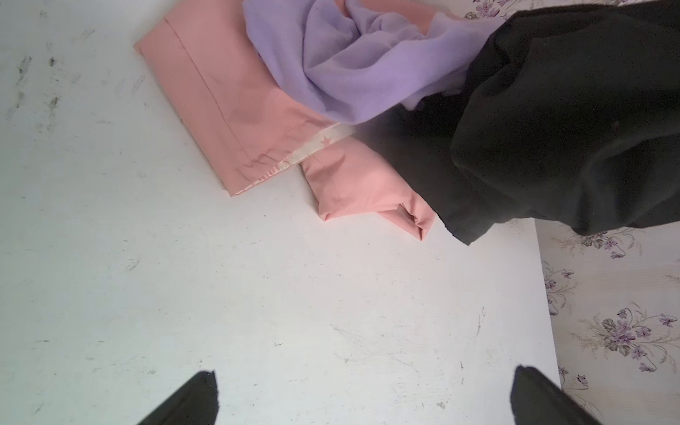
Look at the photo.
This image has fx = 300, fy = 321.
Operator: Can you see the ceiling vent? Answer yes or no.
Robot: no
